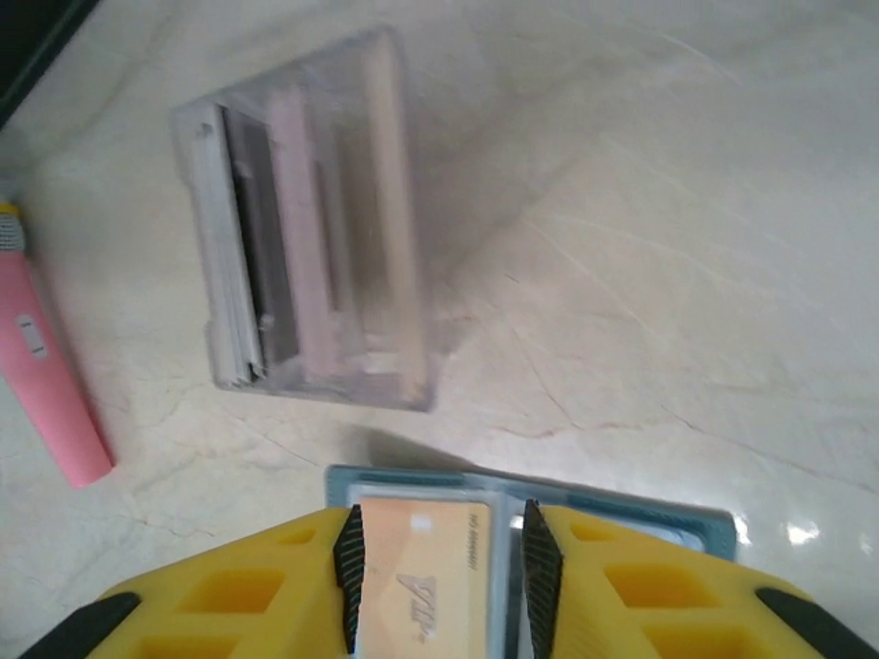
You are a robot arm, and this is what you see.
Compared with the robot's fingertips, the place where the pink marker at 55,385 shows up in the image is higher.
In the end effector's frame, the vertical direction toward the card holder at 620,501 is down.
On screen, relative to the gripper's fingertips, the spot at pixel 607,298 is higher.
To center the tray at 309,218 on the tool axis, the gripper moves 4 centimetres left and 3 centimetres up.
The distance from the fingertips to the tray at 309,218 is 10 centimetres.
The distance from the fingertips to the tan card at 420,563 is 14 centimetres.
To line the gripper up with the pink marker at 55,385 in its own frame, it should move 21 centimetres left and 8 centimetres down.
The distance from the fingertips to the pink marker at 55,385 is 28 centimetres.
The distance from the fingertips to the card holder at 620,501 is 13 centimetres.
